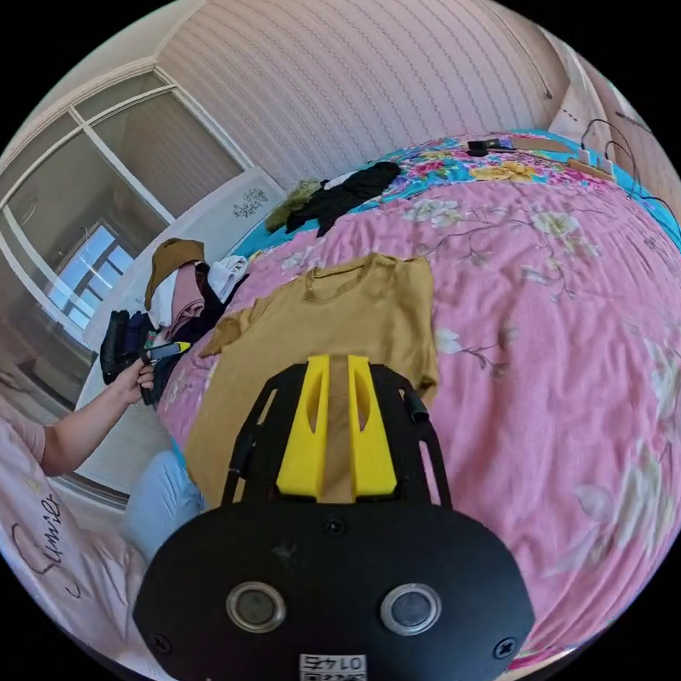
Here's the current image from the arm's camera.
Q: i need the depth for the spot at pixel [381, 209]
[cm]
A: 61.2
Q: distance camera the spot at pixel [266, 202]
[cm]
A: 165.2
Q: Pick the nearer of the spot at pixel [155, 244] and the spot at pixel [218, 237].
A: spot at pixel [155, 244]
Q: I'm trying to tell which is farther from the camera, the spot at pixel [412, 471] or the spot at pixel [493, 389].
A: spot at pixel [493, 389]
